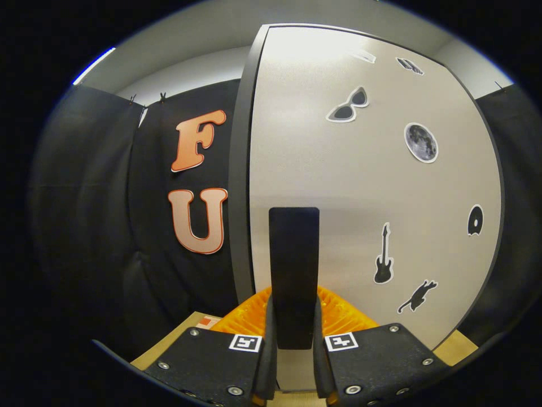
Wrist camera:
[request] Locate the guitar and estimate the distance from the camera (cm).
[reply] x=384, y=257, 13.0cm
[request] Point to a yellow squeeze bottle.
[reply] yellow squeeze bottle not found
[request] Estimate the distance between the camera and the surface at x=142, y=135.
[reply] 79.5cm
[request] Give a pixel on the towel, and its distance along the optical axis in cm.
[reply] no towel in this image
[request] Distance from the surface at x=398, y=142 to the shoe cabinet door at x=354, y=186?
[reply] 6.6cm
